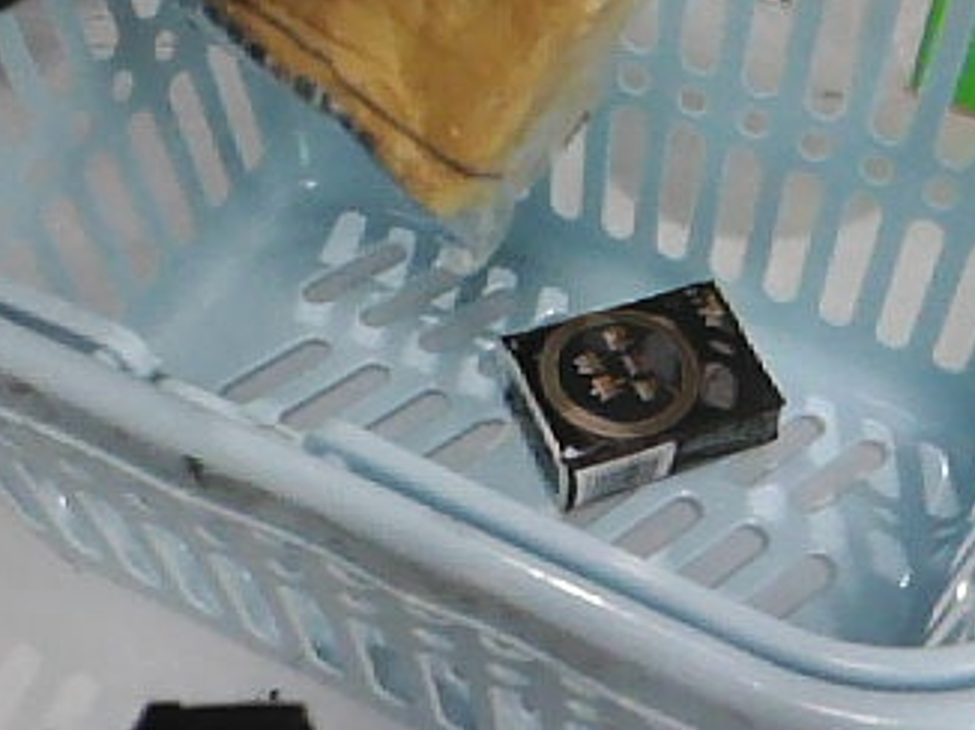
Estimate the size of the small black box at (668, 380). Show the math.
True size ≈ 7.4 cm
Opposite edges: (526, 426), (754, 353)
Size in the image = √((754 - 526)² + (426 - 353)²) = 239 px
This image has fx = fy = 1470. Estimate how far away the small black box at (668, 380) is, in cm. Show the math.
Distance from the camera = focal length × true size / size in the image = 1470 × 7.4 / 239 = 45.5 cm
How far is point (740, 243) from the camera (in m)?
0.459
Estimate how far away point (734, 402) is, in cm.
44.0
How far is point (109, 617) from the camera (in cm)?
42.6
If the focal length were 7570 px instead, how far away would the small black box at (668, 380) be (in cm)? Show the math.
Distance from the camera = focal length × true size / size in the image = 7570 × 7.4 / 239 = 234.4 cm
